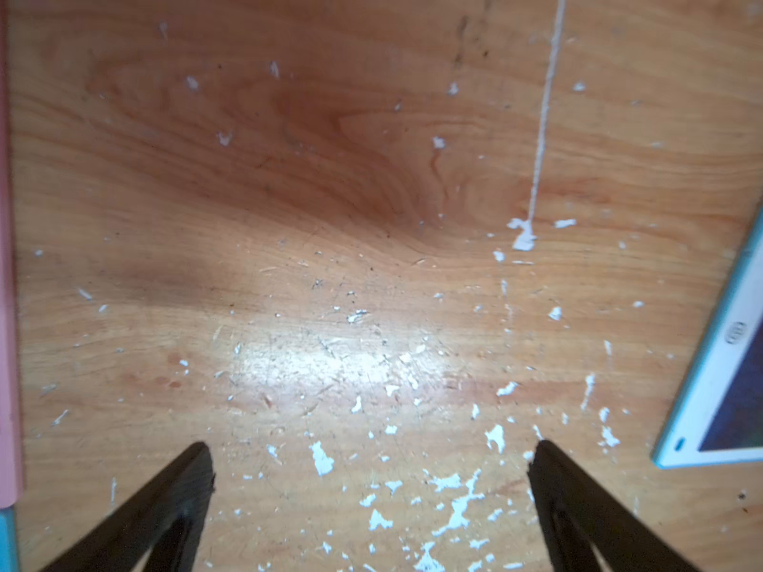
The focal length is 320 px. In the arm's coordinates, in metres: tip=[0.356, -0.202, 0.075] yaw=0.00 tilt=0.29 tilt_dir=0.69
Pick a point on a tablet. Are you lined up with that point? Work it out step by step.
Tablet: at (749, 406)
Going straight down, the gripper lands at: (343, 361)
Gap right in the image ≈ 0.269 m
Gap up in the image ≈ -0.064 m
Image right, in the arm's axes = (cos(yaw), sin(yaw)) = (cos(0.00), sin(0.00)) = (1.000, 0.000)
Image up, in the arm's axes = (-sin(yaw), cos(yaw)) = (0.000, 1.000)
Move = gap right · image right + gap up · image up = 0.269 · (1.000, 0.000) + (-0.064) · (0.000, 1.000) = (0.269, -0.064) m
Target = tip + move = (0.356, -0.202) + (0.269, -0.064) = (0.625, -0.266) m
Length of the move = √(0.269² + (-0.064)²) = 0.277 m
Lined up (within 0.02 m)? 0.277 ≥ 0.02, so no
